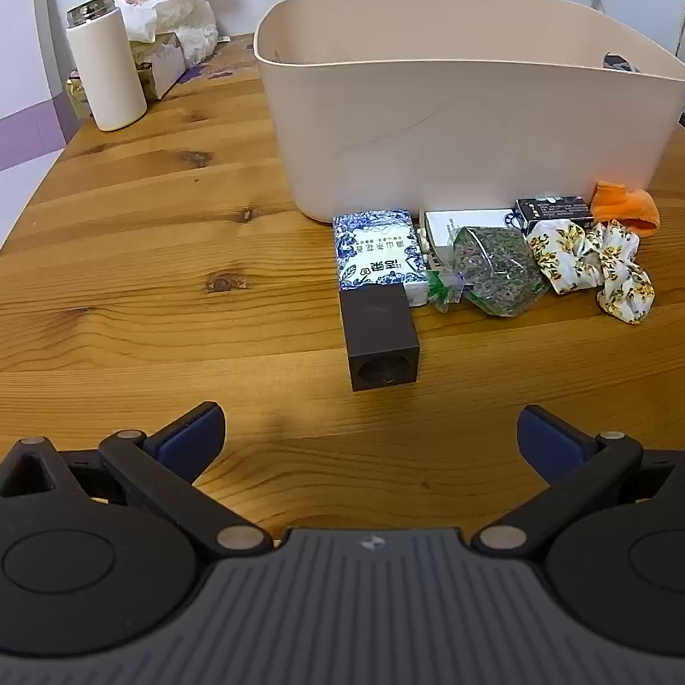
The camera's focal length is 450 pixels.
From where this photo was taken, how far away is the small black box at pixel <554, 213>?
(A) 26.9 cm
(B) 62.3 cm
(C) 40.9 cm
A
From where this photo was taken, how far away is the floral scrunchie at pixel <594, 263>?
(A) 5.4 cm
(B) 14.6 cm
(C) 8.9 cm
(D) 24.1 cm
D
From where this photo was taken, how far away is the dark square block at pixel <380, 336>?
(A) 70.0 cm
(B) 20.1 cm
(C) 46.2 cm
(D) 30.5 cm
B
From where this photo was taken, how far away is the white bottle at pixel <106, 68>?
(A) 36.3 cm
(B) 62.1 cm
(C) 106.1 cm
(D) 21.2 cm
A
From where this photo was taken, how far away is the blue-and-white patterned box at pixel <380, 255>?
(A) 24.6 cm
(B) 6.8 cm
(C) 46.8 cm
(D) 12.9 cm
A
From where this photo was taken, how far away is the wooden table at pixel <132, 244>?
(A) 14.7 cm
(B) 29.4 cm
B
